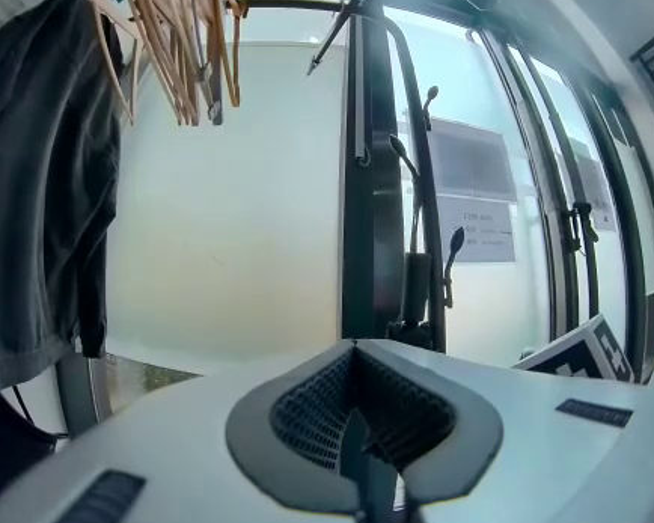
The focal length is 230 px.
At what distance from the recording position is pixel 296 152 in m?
0.634

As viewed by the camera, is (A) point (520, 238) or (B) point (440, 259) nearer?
(B) point (440, 259)

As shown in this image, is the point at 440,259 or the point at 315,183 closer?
the point at 440,259

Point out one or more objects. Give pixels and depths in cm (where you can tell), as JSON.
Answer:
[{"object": "black jacket", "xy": [3, 255]}, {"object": "stand", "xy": [431, 241], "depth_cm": 28.4}]

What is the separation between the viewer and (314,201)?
2.046ft

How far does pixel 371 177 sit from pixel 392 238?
0.172 meters

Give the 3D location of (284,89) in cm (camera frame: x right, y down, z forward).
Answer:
(-16.3, -59.0, 65.6)

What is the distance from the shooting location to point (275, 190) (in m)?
0.622

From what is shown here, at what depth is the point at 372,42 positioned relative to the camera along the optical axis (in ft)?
2.141

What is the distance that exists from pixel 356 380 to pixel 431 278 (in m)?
0.212

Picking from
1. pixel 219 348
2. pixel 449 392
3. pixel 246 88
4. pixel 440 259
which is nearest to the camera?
pixel 449 392

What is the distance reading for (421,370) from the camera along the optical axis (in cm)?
7.8

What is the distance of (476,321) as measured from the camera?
1.960ft

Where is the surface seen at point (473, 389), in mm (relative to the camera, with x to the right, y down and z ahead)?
(47, 44, 62)

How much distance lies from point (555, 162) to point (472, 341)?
86.3 cm

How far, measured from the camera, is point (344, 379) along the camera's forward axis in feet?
0.328

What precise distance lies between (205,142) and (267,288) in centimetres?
50.1

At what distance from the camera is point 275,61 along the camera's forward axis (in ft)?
2.194
